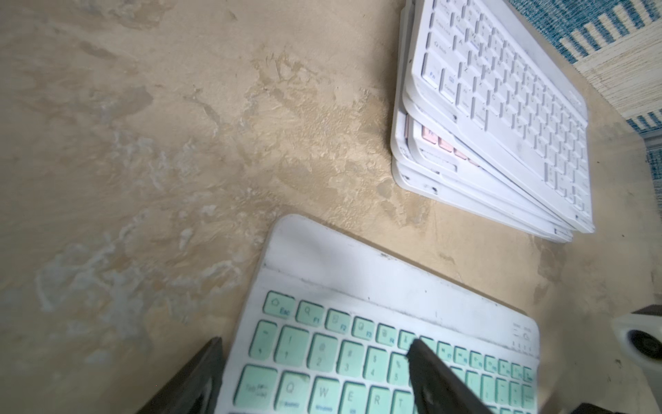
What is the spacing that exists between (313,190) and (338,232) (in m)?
0.025

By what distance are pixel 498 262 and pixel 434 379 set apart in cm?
15.1

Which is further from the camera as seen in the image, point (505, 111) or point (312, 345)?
point (505, 111)

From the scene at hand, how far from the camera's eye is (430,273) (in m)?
0.148

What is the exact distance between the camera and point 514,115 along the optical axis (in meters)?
0.184

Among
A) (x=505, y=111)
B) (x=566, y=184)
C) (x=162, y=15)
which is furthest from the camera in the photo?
(x=566, y=184)

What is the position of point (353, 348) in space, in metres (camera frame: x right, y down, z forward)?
(0.016, 0.067, 0.113)

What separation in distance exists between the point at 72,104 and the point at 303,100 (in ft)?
0.319

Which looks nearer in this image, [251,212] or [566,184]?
[251,212]

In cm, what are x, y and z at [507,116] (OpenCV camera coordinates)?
(14.4, -6.1, 17.8)

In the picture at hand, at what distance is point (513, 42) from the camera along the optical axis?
199 millimetres

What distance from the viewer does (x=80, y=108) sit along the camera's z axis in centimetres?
8.9

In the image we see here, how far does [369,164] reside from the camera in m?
0.143

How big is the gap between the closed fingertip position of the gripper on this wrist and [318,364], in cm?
2.1

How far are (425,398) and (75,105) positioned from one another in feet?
0.544

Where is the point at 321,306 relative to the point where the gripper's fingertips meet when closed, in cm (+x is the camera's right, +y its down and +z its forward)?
(0.0, -0.4, 1.5)

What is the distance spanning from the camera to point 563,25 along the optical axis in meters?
0.342

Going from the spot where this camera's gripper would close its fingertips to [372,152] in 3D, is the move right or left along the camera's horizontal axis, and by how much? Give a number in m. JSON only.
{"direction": "right", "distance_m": 0.032}

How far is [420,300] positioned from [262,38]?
166 mm

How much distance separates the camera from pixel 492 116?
6.63 inches

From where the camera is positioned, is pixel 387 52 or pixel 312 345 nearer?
pixel 312 345

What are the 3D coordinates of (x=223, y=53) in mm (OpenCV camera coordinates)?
(-49, -69, 116)

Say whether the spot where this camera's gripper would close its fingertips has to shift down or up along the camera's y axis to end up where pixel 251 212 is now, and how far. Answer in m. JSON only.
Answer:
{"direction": "up", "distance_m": 0.045}

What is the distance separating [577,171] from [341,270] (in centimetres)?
26.8

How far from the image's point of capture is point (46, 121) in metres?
0.084

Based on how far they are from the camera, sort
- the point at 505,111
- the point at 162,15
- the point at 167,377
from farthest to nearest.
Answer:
the point at 505,111
the point at 162,15
the point at 167,377

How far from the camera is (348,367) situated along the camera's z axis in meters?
0.110
